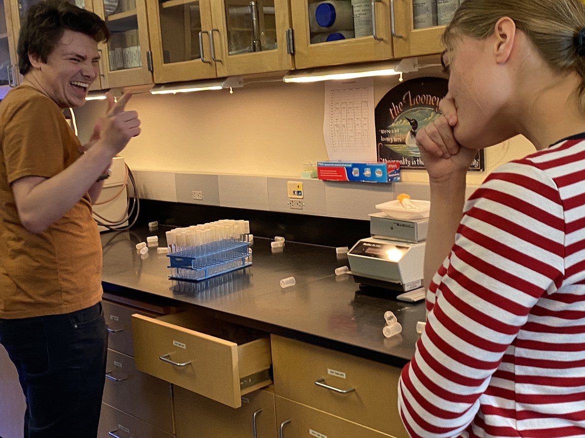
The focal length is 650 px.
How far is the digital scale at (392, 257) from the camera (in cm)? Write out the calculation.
Opposite edges: (382, 212), (382, 288)
True size ≈ 20.6 cm
Size in the image = 288 - 212 = 76 px
Depth = focal length × true size / size in the image = 650 × 20.6 / 76 = 176.2 cm
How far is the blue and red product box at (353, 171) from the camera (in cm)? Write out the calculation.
Opposite edges: (317, 171), (399, 172)
True size ≈ 28.3 cm
Size in the image = √((399 - 317)² + (172 - 171)²) = 82 px
Depth = focal length × true size / size in the image = 650 × 28.3 / 82 = 224.3 cm
